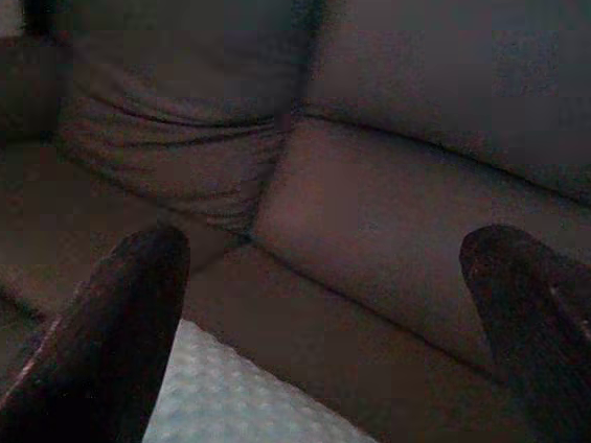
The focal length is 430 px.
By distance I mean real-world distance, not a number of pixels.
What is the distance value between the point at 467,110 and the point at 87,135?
715 mm

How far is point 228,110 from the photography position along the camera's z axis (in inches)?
29.16

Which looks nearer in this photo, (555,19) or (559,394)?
(559,394)

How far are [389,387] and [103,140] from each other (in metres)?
0.69

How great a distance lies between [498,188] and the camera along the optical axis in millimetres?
587

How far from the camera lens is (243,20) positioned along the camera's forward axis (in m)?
0.67

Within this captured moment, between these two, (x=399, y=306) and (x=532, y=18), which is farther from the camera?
(x=399, y=306)

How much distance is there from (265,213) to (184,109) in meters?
0.24

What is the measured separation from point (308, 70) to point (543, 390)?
676 millimetres

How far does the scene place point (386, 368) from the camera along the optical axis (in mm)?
575

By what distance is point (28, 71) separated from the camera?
2.985 feet

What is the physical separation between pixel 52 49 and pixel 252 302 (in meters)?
0.78

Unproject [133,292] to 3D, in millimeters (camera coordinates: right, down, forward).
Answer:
(-27, 12, 71)

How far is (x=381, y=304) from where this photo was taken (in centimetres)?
64.4

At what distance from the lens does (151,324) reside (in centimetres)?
7.3

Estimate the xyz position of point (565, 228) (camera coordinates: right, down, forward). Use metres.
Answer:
(0.349, 0.009, 0.554)

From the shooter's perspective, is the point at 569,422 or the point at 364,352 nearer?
the point at 569,422

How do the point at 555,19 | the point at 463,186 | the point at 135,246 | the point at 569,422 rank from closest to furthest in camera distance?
the point at 569,422, the point at 135,246, the point at 555,19, the point at 463,186

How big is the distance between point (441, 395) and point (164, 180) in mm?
581

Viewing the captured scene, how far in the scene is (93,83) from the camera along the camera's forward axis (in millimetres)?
838

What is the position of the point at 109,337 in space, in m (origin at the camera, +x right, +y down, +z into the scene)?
(-0.027, 0.017, 0.062)

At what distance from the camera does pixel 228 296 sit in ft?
2.12

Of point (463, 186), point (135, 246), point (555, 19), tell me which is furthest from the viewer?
point (463, 186)
